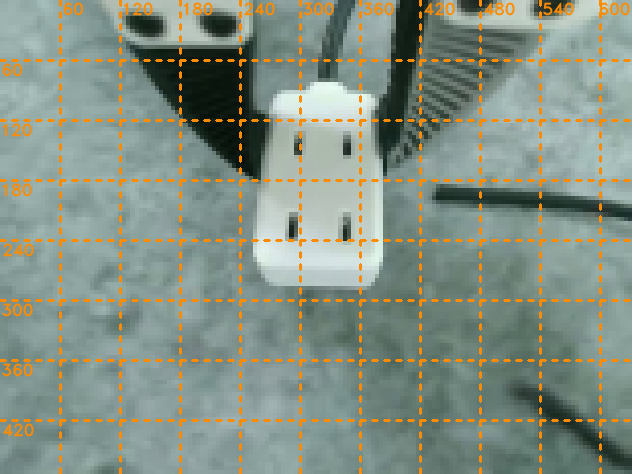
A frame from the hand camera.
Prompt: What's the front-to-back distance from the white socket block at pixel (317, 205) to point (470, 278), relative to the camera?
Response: 30mm

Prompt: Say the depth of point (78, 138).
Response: 171mm

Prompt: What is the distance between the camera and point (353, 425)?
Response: 116mm

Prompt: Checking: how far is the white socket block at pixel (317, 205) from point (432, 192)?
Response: 62mm

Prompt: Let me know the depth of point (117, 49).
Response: 198mm

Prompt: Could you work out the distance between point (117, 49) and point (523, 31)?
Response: 179mm

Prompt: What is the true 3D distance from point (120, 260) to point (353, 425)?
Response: 88mm

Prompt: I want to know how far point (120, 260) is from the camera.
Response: 144mm

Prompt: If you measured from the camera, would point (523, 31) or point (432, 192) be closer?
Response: point (523, 31)

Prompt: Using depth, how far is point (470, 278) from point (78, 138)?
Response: 151mm

